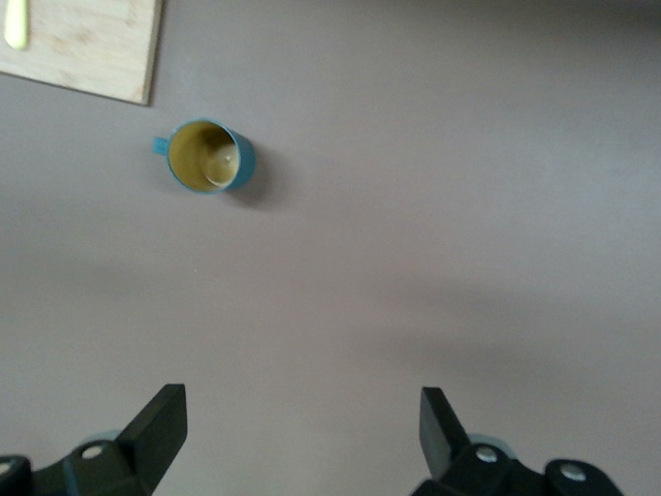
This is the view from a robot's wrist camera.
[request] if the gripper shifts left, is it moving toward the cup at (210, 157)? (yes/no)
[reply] yes
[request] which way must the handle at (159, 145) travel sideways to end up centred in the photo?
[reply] right
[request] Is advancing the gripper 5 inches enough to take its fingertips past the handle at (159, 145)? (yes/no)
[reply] no
